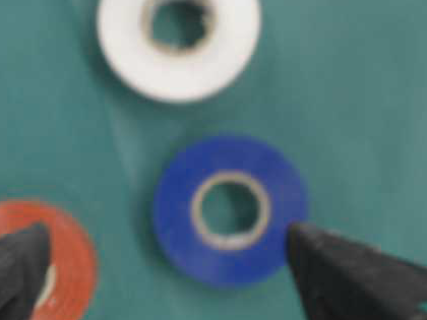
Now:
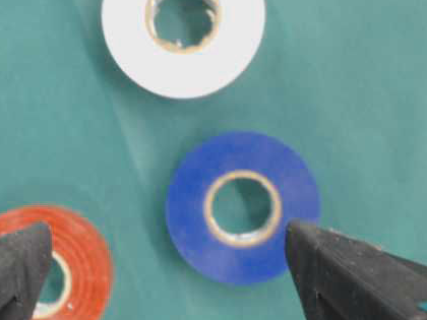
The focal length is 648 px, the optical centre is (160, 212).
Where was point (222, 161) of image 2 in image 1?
[211, 162]
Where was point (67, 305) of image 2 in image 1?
[50, 302]
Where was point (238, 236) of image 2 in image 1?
[225, 237]
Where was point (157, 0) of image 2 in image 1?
[154, 5]
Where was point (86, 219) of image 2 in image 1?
[74, 218]
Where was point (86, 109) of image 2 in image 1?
[78, 108]
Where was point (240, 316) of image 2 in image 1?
[224, 319]
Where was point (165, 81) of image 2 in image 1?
[158, 82]
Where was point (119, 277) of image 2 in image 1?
[104, 277]
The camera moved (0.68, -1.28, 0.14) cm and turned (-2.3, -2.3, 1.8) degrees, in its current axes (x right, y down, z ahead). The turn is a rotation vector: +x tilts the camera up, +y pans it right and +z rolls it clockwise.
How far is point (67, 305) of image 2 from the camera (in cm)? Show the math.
Match in image 1: (50, 302)
Lens distortion: small
Corrected for the turn = (50, 302) rotated by (2.3, 2.3, -1.8) degrees = (79, 278)
Parallax in y = 278 - 305 = -27 px
Pixels from centre = 278 - 212 = 66 px
Depth = (focal length * move down - pixels from centre * move ahead) / parallax = (648 * (-1.28) - 66 * 0.14) / (-27) = (-829.44 - 9.24) / (-27) = -838.68 / (-27) = 31.1 cm
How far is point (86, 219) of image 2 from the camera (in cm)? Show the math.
Match in image 1: (74, 218)
Lens distortion: small
Corrected for the turn = (74, 218) rotated by (2.3, 2.3, -1.8) degrees = (100, 194)
Parallax in y = 194 - 219 = -25 px
Pixels from centre = 194 - 212 = -18 px
Depth = (focal length * move down - pixels from centre * move ahead) / parallax = (648 * (-1.28) - (-18) * 0.14) / (-25) = (-829.44 - (-2.52)) / (-25) = -826.92 / (-25) = 33.1 cm
